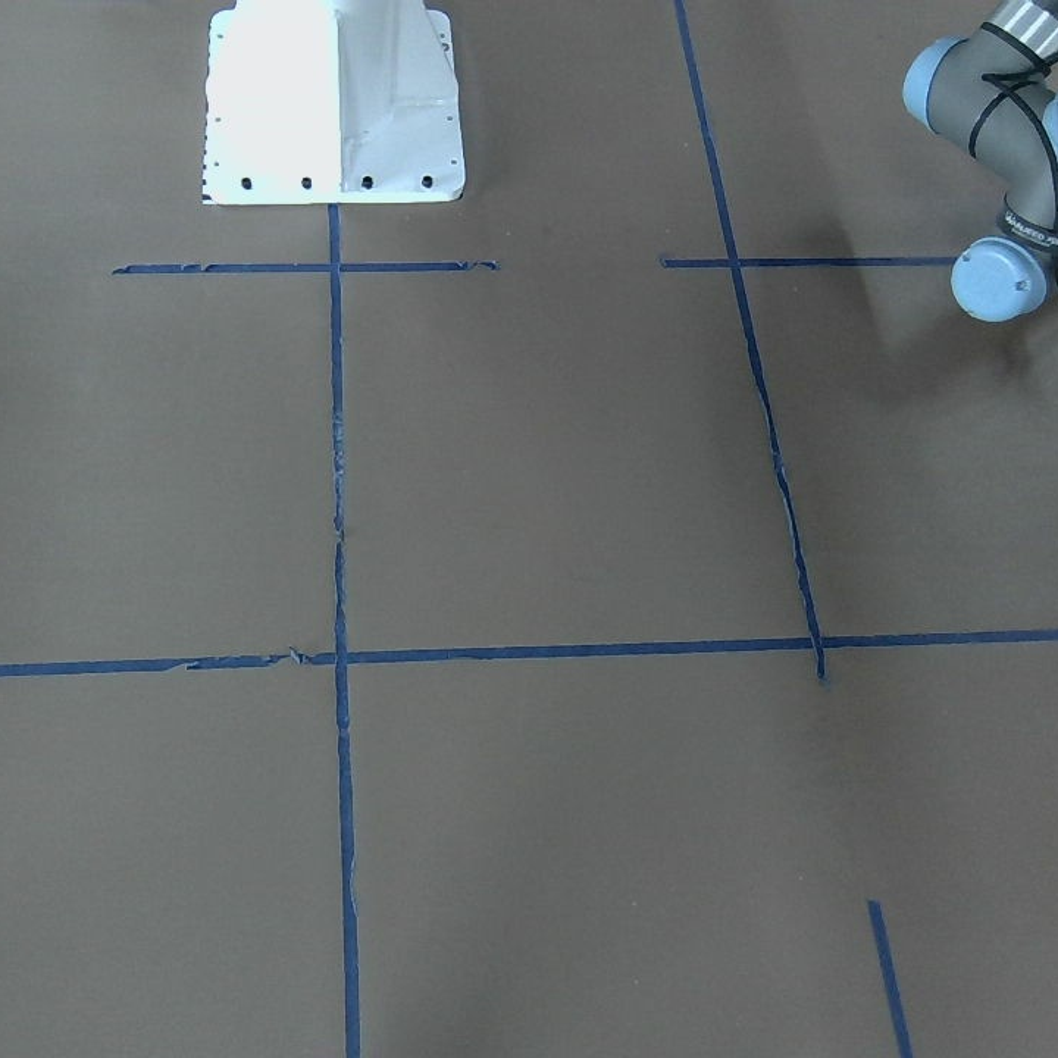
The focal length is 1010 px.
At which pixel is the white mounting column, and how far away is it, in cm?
(309, 102), 99.7 cm
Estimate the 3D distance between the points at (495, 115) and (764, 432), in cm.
45.0
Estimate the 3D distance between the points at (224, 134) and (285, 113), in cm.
6.7
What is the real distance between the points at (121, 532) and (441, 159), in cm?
50.5
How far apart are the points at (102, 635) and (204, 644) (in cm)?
8.4
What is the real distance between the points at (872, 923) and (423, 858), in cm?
34.1
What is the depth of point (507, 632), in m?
0.850
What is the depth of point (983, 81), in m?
0.890
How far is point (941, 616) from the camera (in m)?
0.880
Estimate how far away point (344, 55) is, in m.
0.935
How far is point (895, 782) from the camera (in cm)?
81.2
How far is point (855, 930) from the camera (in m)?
0.760
